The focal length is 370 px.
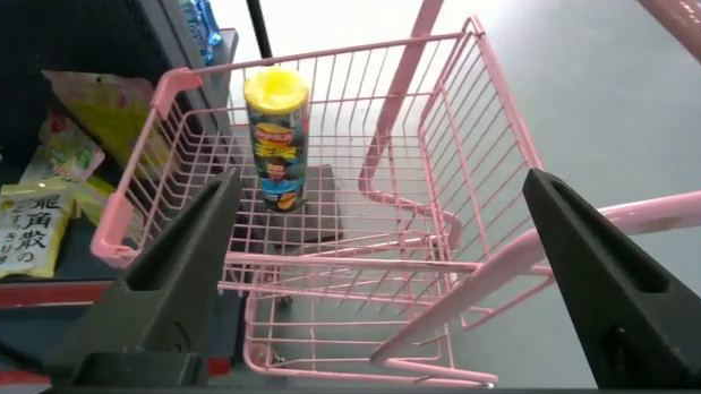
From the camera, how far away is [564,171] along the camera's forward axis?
1.30 metres

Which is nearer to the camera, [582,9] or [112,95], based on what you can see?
[112,95]

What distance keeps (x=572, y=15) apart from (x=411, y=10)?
82.2 centimetres

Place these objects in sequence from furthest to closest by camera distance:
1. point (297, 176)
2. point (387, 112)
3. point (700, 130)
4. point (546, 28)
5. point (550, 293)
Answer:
point (546, 28) → point (700, 130) → point (550, 293) → point (387, 112) → point (297, 176)

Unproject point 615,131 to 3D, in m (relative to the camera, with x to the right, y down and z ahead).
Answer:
(1.009, -0.248, 1.400)

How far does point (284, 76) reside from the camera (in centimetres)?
36.8

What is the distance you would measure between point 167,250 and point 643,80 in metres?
2.03

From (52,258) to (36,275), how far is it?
0.03 metres

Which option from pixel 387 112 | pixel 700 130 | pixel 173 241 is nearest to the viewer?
pixel 173 241

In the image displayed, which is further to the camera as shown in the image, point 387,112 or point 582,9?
point 582,9

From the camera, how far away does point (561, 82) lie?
5.185 ft

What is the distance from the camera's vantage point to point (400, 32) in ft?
6.08

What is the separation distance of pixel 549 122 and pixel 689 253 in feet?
2.02

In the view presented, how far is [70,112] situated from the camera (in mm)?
570

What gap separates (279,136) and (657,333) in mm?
356

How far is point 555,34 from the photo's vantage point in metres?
1.78

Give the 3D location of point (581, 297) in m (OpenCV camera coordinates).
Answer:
(0.057, 0.025, 0.091)

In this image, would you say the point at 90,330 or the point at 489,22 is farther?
the point at 489,22

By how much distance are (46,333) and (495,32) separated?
2.06 meters

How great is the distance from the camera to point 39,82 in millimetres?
578

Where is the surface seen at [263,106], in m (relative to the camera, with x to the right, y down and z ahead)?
(-0.083, -0.085, 0.351)

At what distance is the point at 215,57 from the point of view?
855 millimetres

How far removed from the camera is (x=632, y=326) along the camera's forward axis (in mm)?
73
